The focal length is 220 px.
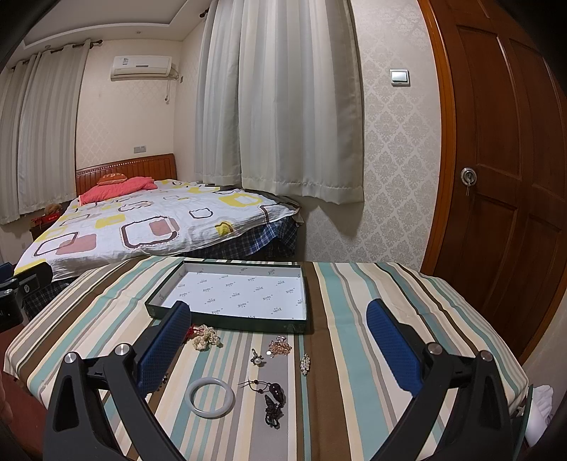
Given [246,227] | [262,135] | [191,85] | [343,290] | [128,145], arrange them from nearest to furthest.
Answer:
[343,290] → [246,227] → [262,135] → [191,85] → [128,145]

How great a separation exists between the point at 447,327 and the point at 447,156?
2.040 ft

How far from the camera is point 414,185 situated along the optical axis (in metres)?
0.735

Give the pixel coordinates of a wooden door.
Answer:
(503, 199)

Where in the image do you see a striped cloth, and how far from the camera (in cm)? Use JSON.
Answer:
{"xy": [354, 319], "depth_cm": 40.3}

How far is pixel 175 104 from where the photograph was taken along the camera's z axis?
2250mm

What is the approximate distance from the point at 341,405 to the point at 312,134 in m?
1.047

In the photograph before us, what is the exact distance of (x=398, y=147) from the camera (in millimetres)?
734

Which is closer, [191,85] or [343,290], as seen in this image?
[343,290]

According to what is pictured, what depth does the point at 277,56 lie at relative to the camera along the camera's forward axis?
2.781 feet

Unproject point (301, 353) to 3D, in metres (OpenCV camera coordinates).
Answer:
(0.041, 0.186, 0.330)

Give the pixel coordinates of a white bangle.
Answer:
(210, 397)

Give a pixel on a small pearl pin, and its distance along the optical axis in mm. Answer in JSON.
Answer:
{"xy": [257, 357], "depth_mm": 307}

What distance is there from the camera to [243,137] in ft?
4.253

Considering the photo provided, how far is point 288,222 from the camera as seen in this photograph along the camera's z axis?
1177mm

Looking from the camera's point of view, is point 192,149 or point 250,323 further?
point 192,149

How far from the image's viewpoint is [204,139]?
61.50 inches

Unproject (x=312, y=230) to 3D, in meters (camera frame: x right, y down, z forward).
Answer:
(0.200, -0.071, 1.207)

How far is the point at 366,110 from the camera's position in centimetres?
77.4

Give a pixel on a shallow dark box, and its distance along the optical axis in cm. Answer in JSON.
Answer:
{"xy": [227, 325], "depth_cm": 37.4}

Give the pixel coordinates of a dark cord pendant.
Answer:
(275,389)

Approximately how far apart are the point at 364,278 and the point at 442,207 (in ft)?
1.605

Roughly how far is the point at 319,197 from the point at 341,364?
861mm
